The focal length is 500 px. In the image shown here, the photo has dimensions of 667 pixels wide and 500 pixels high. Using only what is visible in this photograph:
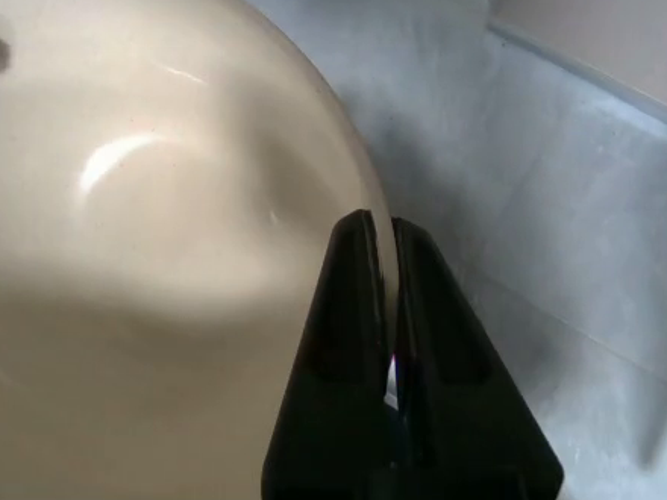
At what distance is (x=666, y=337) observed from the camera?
1.965 feet

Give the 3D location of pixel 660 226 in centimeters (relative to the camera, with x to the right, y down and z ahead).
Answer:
(39.0, -2.8, 58.7)

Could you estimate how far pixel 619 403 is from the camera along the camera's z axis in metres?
0.617

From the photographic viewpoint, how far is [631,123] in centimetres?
56.3

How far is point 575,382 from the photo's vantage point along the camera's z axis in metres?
0.626

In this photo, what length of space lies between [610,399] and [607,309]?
0.113 metres

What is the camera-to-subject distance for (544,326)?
2.064 ft

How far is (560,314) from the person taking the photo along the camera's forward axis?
0.624 meters

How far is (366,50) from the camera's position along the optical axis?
65.1 cm

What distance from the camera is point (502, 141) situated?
62.2 cm

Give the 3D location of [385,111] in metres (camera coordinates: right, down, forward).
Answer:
(0.068, -0.182, 0.652)

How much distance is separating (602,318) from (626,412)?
12.2 centimetres

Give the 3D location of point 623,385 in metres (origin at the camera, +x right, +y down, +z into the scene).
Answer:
(0.360, 0.169, 0.614)

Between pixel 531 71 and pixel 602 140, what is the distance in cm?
11.7

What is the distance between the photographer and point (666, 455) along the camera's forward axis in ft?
1.998

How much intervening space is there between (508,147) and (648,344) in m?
0.297

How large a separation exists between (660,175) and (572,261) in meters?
0.139

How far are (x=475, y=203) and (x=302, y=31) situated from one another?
0.326 meters
